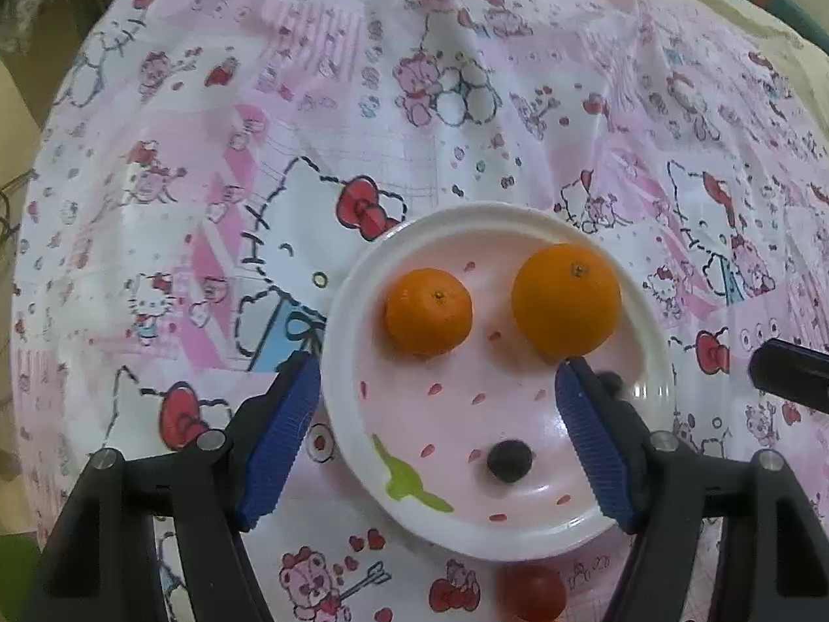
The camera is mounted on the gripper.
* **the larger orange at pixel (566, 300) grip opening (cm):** 6.0
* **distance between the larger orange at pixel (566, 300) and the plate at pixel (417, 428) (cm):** 9.8
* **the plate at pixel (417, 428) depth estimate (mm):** 189
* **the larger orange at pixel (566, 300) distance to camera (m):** 0.194
